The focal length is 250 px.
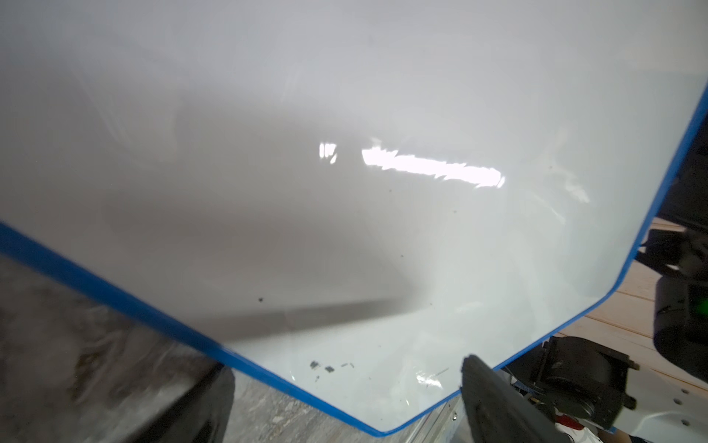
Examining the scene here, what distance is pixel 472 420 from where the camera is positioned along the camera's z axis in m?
0.09

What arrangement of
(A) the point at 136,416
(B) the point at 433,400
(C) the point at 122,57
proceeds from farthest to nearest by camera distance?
(B) the point at 433,400
(A) the point at 136,416
(C) the point at 122,57

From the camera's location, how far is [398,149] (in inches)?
3.02

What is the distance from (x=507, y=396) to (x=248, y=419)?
0.10m

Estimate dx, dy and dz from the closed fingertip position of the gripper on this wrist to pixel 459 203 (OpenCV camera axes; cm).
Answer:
(4.3, -5.9, 0.1)

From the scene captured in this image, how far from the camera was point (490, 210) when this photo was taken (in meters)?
0.10

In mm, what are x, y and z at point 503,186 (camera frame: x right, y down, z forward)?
(63, -15, 100)

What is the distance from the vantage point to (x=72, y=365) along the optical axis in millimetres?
61

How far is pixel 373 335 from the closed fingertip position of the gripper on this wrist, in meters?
0.04

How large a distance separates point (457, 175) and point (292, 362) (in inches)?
3.86

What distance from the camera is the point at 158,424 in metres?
0.06

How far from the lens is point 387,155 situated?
0.251 feet

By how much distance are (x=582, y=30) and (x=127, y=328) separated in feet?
0.55

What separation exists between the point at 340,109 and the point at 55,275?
0.248 ft

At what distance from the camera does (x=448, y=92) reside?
0.243 feet

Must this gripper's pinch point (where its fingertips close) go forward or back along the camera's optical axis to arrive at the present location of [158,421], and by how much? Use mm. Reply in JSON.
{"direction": "back", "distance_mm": 30}

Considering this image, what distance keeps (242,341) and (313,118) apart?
0.07 m

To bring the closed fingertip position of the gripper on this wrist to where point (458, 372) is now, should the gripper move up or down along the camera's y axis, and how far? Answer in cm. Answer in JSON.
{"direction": "down", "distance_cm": 4.9}

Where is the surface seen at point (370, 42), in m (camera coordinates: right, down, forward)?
(0.006, -0.043, 0.061)

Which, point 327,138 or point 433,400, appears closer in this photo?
point 327,138

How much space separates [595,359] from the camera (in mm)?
319

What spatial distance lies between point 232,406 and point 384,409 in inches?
4.28

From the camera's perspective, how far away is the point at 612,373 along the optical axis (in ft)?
1.00

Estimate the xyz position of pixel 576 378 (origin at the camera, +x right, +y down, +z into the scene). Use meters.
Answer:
(0.285, 0.176, 0.308)

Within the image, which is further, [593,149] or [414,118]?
[593,149]

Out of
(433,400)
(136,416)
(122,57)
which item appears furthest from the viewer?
(433,400)
